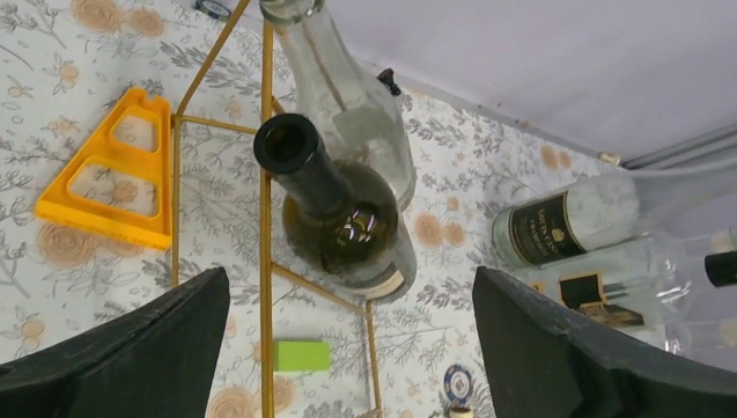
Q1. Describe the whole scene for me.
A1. Glass bottles stand on a pale surface printed with flowers and leaves, some near the middle and others off to the right. A thin gold-coloured frame, a yellow-orange plastic piece with cut-outs and a small green block are also there. A plain pale wall is at the upper right, and two dark gripper fingers reach in from the lower corners.

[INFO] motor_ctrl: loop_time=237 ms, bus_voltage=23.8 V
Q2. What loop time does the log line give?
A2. The log line gives a loop time of 237 ms.

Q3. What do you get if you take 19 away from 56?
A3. Thirty-seven

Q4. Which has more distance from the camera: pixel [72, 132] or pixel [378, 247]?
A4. pixel [72, 132]

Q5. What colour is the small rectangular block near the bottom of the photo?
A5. The small block is bright green.

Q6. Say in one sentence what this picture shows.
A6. A view from above shows several glass bottles, a thin metal frame and a few small objects on a floral-patterned surface, with two dark gripper fingers at the bottom.

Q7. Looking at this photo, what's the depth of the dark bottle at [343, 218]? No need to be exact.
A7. 282 mm

